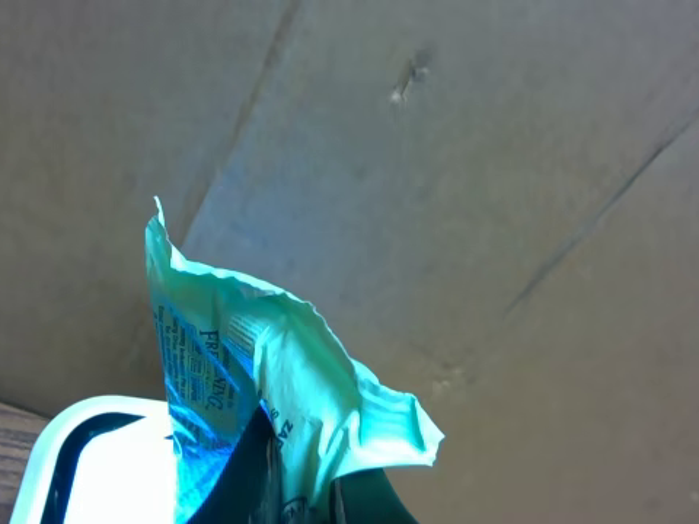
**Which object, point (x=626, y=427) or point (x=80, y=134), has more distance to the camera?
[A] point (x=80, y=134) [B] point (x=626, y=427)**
[B] point (x=626, y=427)

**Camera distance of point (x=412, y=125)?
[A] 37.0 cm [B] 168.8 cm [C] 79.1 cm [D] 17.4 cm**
[D] 17.4 cm

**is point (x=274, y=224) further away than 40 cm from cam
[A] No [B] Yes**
[A] No

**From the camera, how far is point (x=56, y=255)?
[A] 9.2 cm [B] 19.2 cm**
[B] 19.2 cm

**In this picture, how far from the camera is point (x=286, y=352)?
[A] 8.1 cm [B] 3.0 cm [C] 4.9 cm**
[A] 8.1 cm

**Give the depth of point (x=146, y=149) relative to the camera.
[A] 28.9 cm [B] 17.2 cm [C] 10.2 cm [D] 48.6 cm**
[B] 17.2 cm

